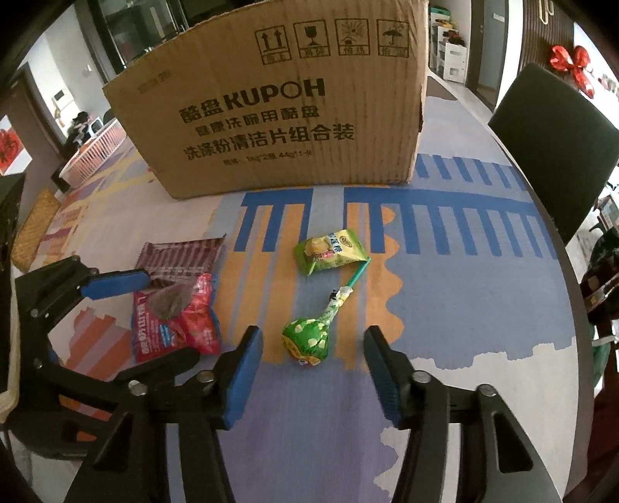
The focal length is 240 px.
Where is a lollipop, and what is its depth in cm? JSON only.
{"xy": [304, 336], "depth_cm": 11.0}
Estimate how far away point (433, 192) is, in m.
0.171
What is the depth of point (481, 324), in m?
0.117
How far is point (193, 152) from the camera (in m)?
0.157
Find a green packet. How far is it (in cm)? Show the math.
Position in the image: (338, 248)
Edge pixels: (295, 260), (360, 243)
Size in pixels = sqrt((360 - 295)^2 + (260 - 243)^2) = 67 px
Real size: about 4.3 cm
Depth = focal length * real size / size in pixels = 240 * 4.3 / 67 = 15.4 cm
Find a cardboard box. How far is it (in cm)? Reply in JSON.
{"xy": [274, 93], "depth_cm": 11.5}
